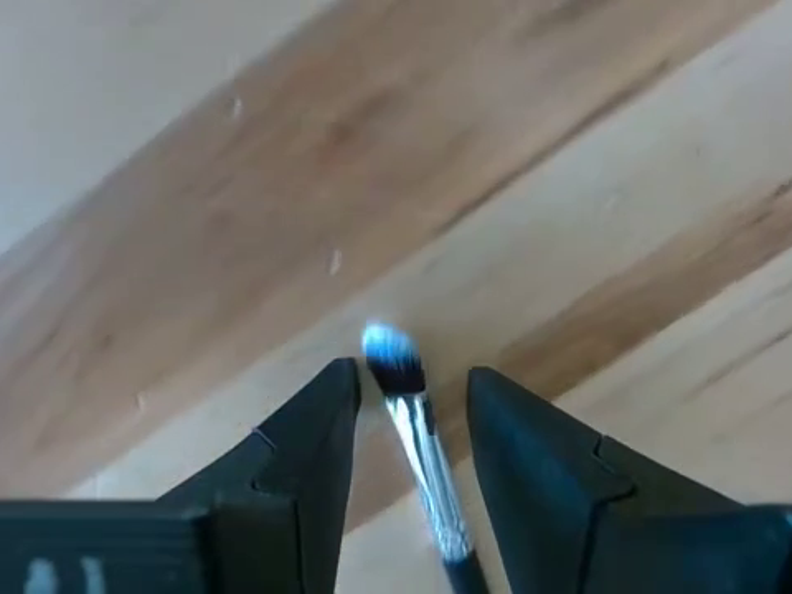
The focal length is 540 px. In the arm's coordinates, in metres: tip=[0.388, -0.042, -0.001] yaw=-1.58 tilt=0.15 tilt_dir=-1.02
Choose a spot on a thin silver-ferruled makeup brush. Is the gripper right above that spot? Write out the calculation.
Thin silver-ferruled makeup brush: pixel (390, 348)
Where the gripper would land: (419, 396)
Offset right in the image ≈ -0.007 m
Offset up in the image ≈ 0.014 m
Image right, in the arm's axes = (cos(yaw), sin(yaw)) = (cos(-1.58), sin(-1.58)) = (-0.009, -1.000)
Image up, in the arm's axes = (-sin(yaw), cos(yaw)) = (1.000, -0.009)
Move = offset right × image right + offset up × image up = -0.007 × (-0.009, -1.000) + 0.014 × (1.000, -0.009) = (0.014, 0.007) m
New position = tip + move = (0.388, -0.042) + (0.014, 0.007) = (0.402, -0.035) m
Distance to move = √(0.014² + 0.007²) = 0.016 m
Lined up (within 0.02 m)? 0.016 < 0.02, so yes
